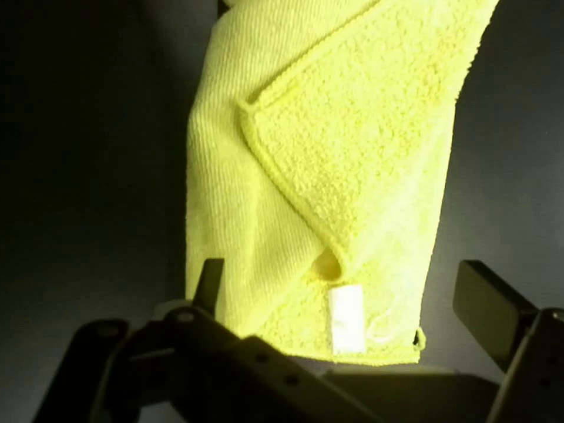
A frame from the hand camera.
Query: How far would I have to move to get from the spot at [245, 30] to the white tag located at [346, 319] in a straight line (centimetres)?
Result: 15.0
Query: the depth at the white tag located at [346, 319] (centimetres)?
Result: 22.8
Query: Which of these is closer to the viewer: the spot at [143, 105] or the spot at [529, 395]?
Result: spot at [529, 395]
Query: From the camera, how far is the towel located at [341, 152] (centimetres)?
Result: 21.3
